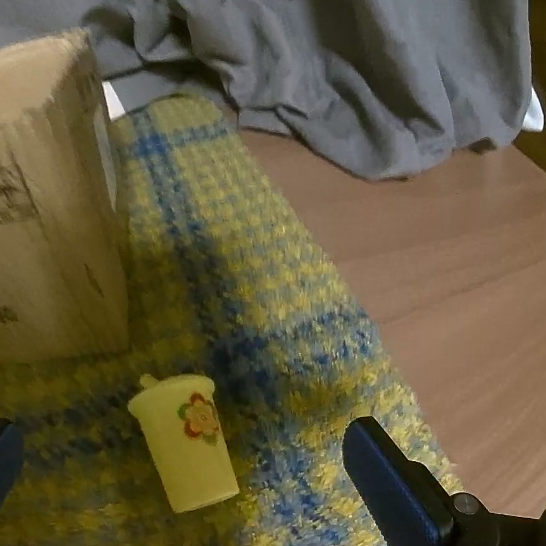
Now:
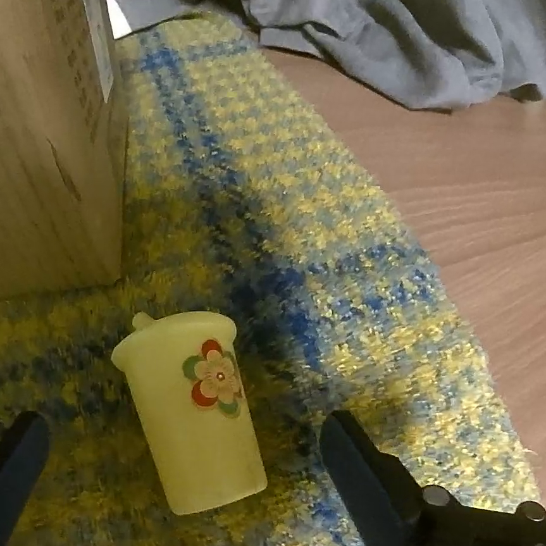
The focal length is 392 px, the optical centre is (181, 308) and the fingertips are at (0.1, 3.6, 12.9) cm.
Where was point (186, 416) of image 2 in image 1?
[181, 446]
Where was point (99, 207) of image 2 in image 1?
[114, 298]
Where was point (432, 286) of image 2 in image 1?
[371, 342]
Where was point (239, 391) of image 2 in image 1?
[217, 427]
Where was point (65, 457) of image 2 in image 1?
[93, 480]
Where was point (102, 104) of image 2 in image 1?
[112, 215]
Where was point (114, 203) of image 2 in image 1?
[123, 290]
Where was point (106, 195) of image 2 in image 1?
[118, 285]
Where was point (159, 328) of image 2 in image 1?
[161, 386]
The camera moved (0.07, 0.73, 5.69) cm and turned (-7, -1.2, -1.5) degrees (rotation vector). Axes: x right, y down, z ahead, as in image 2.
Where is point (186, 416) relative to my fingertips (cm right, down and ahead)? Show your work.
Match in image 1: (181, 446)
Lens distortion: too large to triangulate
Estimated depth ≈ 10.5 cm
Right of the camera = (x − centre x) × depth / focal length = (186 − 181) × 10.5 / 392 = 0.1 cm
Down from the camera = (y − centre y) × depth / focal length = (416 − 308) × 10.5 / 392 = 2.9 cm
Offset = (right, down, depth) − fingertips = (0.1, 2.9, 10.5) − (0.1, 3.6, 12.9) = (0.0, -0.7, -2.4) cm
Between the fingers? maybe
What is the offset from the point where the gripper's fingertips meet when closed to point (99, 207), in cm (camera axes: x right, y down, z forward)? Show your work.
Match in image 1: (114, 298)
Lens distortion: too large to triangulate
Estimated depth ≈ 13.7 cm
Right of the camera ≈ -3.0 cm
Down from the camera ≈ -3.7 cm
Offset = (right, down, depth) − fingertips = (-3.0, -3.7, 13.7) − (0.1, 3.6, 12.9) = (-3.1, -7.3, 0.8) cm
Between the fingers? no
